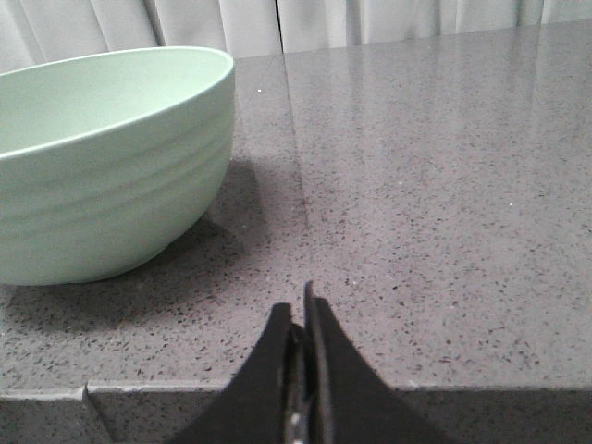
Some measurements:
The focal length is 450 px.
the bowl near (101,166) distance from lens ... 18.2 centimeters
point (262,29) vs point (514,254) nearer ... Point (514,254)
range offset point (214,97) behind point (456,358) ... 3.3 centimeters
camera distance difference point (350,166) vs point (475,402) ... 17.2 centimeters
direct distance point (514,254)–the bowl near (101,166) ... 20.0 centimeters
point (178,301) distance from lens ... 23.6 centimeters
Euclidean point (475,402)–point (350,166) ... 20.4 centimeters
